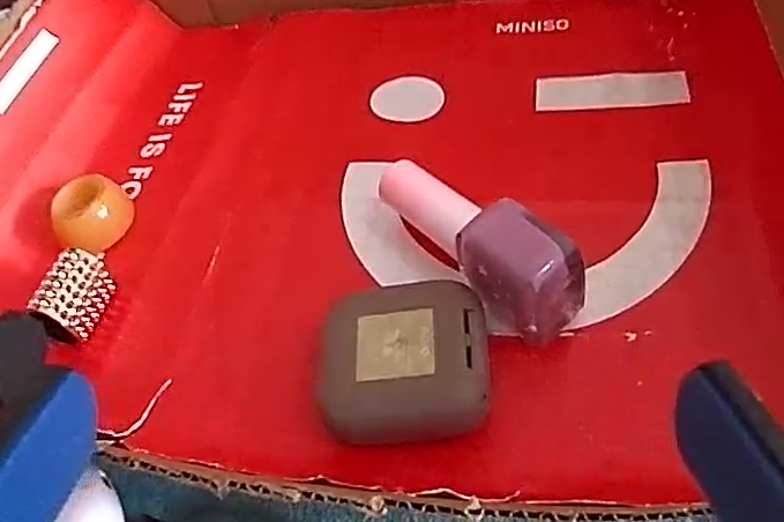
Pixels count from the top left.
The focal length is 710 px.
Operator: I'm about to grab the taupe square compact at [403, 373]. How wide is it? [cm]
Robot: 4.7 centimetres
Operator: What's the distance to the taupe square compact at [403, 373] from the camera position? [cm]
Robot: 18.8 centimetres
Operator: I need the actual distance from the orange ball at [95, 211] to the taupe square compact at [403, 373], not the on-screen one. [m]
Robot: 0.153 metres
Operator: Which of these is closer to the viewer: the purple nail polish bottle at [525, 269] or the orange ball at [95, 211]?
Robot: the purple nail polish bottle
